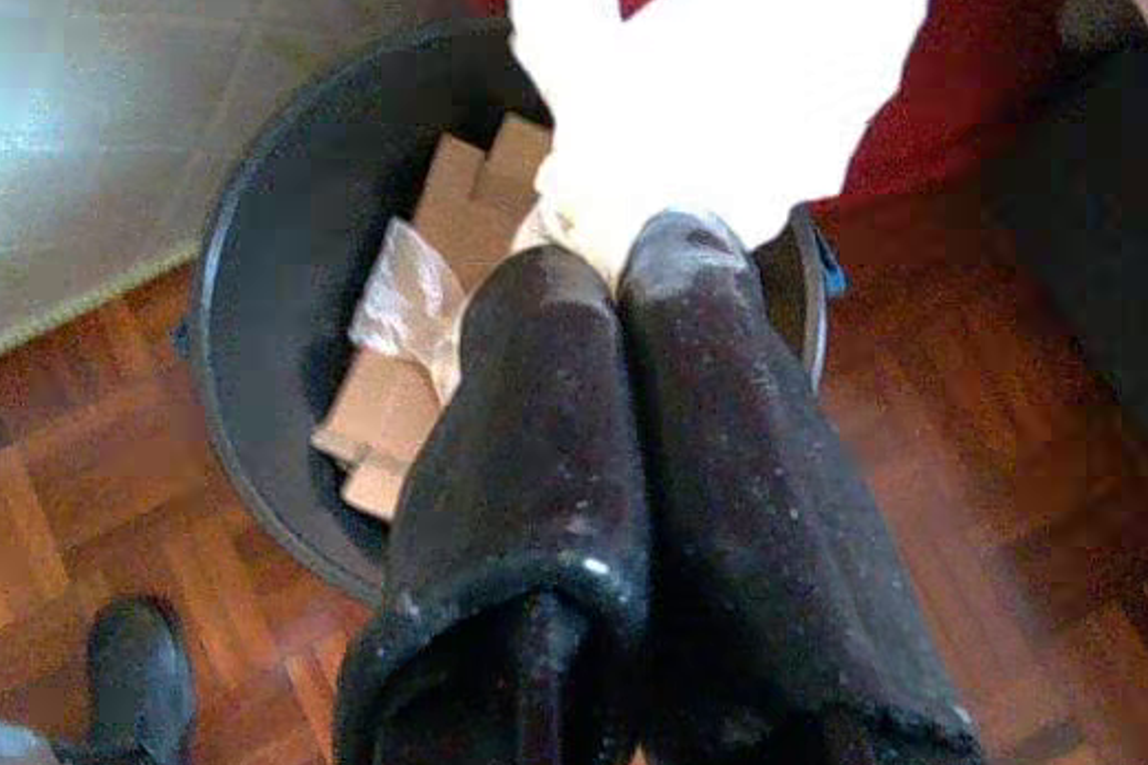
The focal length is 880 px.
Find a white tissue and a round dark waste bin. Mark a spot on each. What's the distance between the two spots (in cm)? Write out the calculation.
White tissue: pixel (721, 104), depth ≈ 10.8 cm
Round dark waste bin: pixel (336, 166), depth ≈ 44.6 cm
Gap across the image ≈ 15.8 cm
Depth gap = 44.6 - 10.8 = 33.8 cm
Straight-line distance = √(gap across the image² + depth gap²) = √(15.8² + 33.8²) = 37.3 cm
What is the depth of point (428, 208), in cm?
48.7
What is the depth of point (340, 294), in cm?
50.6
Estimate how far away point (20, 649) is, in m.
0.65
